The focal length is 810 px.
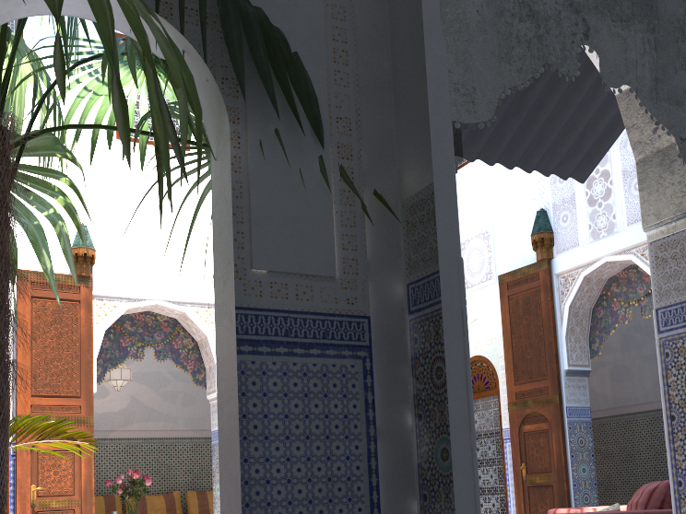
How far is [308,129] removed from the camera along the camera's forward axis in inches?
95.0

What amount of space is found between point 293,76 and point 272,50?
91 mm

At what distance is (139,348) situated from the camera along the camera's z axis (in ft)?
22.9

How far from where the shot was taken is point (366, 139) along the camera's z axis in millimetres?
2532

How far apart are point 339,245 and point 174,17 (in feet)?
2.46

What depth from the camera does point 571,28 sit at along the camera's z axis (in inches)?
104

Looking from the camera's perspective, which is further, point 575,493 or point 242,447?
point 575,493

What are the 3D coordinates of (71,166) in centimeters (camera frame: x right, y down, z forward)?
(-223, -73, 686)

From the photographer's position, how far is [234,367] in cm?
196

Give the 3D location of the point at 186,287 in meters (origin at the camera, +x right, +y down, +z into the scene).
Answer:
(-1.34, 0.27, 7.02)

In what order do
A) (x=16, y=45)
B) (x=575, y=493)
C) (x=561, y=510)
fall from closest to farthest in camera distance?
(x=16, y=45) → (x=561, y=510) → (x=575, y=493)

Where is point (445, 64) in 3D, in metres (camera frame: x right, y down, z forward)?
(0.29, -0.53, 2.36)

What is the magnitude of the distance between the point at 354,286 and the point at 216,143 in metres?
0.55

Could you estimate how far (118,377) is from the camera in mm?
7834

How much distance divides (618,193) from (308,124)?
438 centimetres

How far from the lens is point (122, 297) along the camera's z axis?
6737 mm

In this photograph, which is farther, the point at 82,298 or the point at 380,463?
the point at 82,298

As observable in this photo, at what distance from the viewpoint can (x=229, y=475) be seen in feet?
6.36

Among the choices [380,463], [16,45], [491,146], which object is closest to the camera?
[380,463]

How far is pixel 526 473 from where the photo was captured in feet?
21.5

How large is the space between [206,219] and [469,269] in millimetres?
2496

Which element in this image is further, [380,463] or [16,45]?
[16,45]

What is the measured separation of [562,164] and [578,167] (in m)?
0.10
